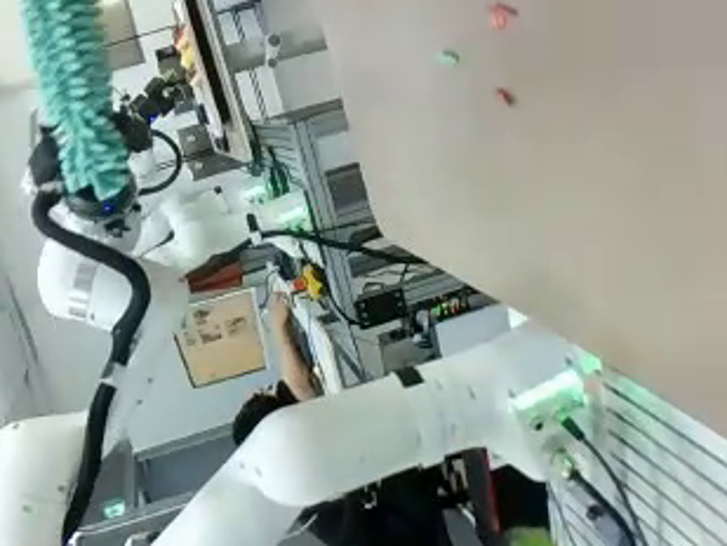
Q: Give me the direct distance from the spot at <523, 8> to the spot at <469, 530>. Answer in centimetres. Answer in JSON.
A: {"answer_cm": 286}
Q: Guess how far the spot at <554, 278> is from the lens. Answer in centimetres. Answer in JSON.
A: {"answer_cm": 62}
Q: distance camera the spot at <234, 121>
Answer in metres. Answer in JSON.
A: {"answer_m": 2.19}
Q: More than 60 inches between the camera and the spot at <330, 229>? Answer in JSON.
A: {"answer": true}
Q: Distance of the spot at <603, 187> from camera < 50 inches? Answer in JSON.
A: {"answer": true}
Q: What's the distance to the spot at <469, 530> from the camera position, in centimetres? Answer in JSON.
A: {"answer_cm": 313}
